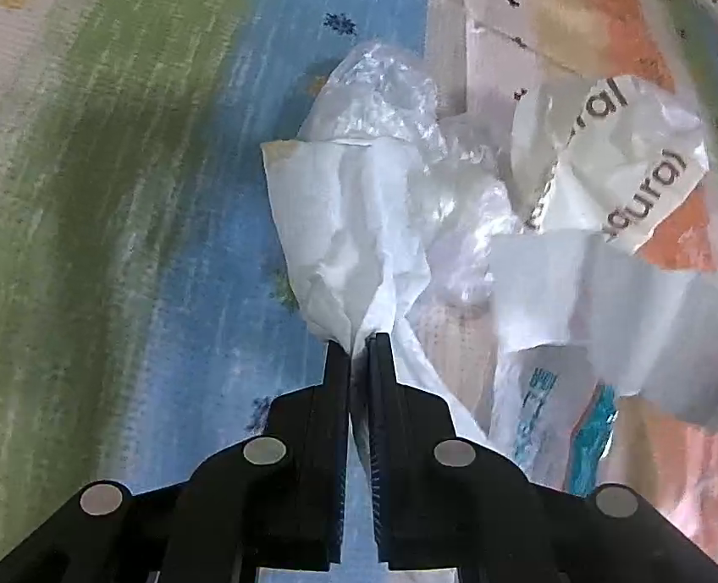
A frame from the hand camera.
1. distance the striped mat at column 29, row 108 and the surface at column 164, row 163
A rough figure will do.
Approximately 8 cm
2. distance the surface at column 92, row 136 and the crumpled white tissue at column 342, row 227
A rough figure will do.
Approximately 16 cm
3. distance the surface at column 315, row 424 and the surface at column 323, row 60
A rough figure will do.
Approximately 25 cm
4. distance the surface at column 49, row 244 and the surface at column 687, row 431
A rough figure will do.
Approximately 42 cm
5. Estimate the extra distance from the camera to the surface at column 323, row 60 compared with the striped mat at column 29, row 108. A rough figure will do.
Approximately 8 cm
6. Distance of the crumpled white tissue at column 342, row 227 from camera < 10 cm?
No
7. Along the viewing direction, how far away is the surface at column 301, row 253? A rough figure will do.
Approximately 13 cm
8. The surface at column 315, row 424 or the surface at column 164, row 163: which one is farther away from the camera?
The surface at column 164, row 163
